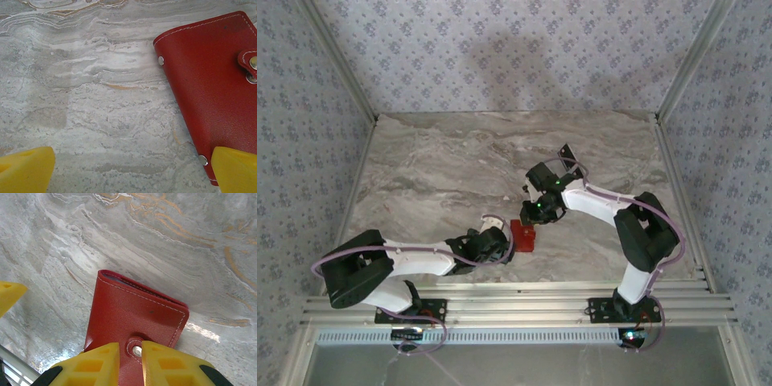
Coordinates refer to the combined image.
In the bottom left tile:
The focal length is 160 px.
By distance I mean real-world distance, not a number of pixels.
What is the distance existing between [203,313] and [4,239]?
223 millimetres

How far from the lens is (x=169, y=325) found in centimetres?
10.9

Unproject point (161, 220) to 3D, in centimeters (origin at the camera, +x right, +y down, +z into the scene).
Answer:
(2.2, -4.7, 10.6)

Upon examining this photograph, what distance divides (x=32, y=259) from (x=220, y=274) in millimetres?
182

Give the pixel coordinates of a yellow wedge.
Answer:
[8, 295]

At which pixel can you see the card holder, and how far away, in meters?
[136, 313], 0.114 meters

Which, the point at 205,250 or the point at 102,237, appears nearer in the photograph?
the point at 205,250

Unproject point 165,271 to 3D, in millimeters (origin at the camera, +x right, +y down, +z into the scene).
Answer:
(27, -13, 115)

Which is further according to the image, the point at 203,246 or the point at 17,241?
the point at 17,241

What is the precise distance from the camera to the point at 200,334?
11.8cm

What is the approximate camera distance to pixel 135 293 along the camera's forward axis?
11.1cm

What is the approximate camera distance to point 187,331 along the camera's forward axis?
12.1 cm

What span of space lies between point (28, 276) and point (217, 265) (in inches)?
7.66

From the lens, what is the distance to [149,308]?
110 millimetres

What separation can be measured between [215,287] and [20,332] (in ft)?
0.853

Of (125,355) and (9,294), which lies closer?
(125,355)

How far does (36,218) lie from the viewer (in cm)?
15.2

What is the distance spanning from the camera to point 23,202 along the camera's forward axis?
153 millimetres

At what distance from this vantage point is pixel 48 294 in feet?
0.584
